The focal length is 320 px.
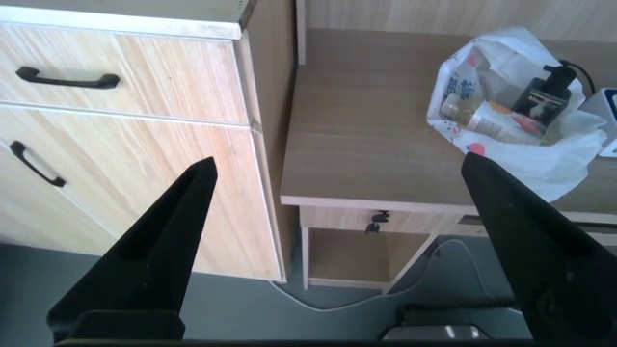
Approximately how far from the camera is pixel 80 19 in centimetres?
33.5

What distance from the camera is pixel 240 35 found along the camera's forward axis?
32.4cm

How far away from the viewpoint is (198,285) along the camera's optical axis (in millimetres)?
1126

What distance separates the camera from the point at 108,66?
385 mm

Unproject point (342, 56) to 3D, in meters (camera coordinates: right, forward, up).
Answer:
(0.082, 0.710, 0.277)

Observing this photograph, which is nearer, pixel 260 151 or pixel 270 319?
pixel 260 151

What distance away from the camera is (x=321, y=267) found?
105.3 cm

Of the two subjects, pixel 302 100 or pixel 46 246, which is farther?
pixel 46 246

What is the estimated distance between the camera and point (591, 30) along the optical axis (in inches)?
29.01

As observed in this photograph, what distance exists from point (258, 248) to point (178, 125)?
0.447 meters

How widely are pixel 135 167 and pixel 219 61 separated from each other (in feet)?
1.023

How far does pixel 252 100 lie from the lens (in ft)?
1.388

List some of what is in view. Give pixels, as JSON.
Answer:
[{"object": "bag", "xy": [516, 101]}]

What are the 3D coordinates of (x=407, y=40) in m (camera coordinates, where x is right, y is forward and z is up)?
(0.239, 0.751, 0.332)

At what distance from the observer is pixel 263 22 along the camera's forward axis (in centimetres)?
41.0

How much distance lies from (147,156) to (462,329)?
1.056m

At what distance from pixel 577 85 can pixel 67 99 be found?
0.799m

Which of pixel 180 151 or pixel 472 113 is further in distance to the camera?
pixel 472 113
